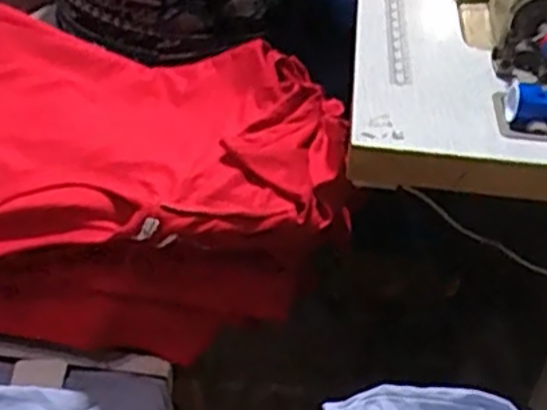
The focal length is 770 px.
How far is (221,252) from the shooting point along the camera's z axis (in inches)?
29.83

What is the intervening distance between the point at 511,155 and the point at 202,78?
1.271ft

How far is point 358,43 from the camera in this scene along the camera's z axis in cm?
84.0

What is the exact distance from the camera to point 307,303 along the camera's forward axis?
1.45 meters

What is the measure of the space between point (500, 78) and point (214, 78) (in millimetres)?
329

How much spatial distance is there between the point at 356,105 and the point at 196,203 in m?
0.17

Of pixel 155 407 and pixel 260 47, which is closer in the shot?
pixel 155 407

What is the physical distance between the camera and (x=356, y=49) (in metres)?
0.83

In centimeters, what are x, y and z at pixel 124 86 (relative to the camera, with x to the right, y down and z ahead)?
(-17.2, -13.6, 91.2)

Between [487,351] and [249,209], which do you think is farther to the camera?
[487,351]

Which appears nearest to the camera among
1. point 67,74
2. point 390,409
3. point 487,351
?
point 390,409

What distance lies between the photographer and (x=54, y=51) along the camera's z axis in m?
0.89

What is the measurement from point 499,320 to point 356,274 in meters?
0.33

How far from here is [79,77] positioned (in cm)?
89.0

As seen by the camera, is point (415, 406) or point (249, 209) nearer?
point (415, 406)

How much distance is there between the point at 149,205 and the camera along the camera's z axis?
673 millimetres

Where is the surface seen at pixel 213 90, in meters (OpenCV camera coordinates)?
(-0.071, -0.134, 0.923)

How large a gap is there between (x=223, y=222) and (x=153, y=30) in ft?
1.51

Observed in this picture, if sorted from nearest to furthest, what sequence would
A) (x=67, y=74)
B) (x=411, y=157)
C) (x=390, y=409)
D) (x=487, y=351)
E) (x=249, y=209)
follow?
1. (x=390, y=409)
2. (x=411, y=157)
3. (x=249, y=209)
4. (x=67, y=74)
5. (x=487, y=351)

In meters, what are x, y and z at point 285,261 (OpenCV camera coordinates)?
(0.013, 0.058, 0.792)

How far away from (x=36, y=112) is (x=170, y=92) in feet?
0.53

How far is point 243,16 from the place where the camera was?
1.12 metres

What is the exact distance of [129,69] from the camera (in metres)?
0.91
